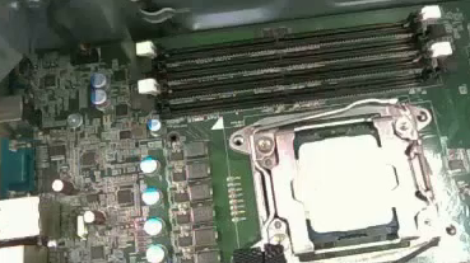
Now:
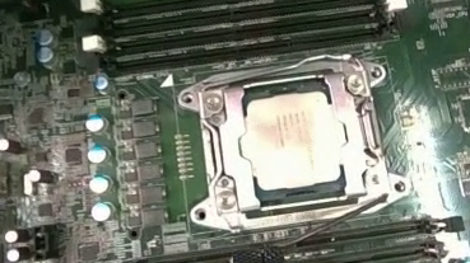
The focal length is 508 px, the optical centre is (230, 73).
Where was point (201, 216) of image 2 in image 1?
out of view
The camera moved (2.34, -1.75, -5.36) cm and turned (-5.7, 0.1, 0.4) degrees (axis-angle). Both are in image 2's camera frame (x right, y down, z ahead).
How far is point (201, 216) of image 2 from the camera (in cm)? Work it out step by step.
Same point in image 1: out of view, so can't triangulate
Depth by eye: about 23.6 cm
